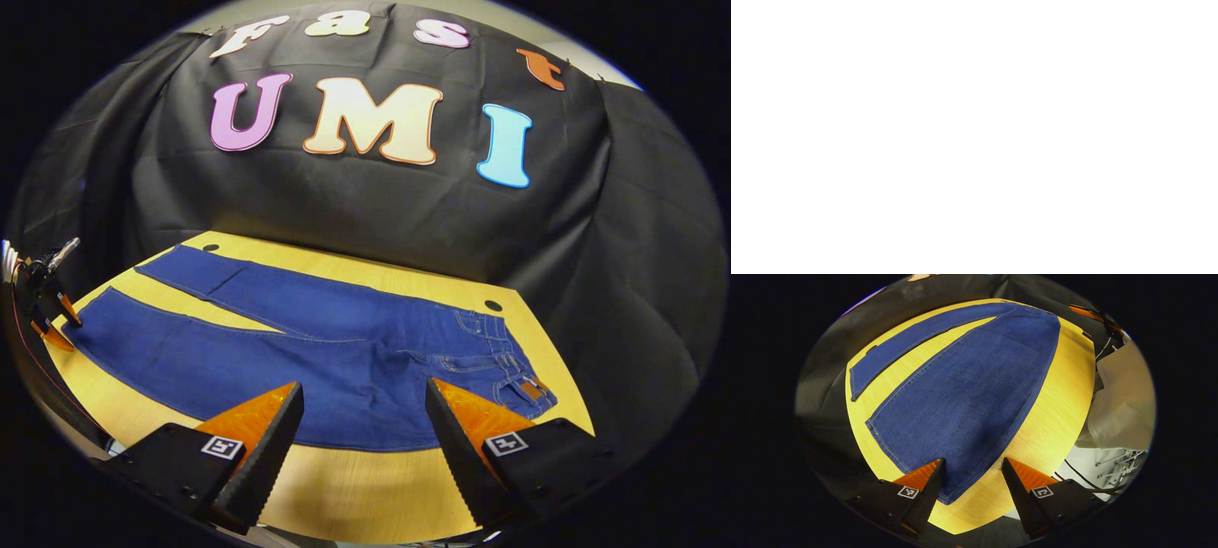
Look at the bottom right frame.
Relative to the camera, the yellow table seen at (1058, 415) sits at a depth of 15.3 cm.
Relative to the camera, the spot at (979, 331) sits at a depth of 21.8 cm.
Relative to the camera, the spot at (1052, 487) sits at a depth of 6.1 cm.
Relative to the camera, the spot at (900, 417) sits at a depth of 15.7 cm.
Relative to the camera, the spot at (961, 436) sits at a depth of 14.7 cm.
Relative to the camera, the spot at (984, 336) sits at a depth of 21.1 cm.
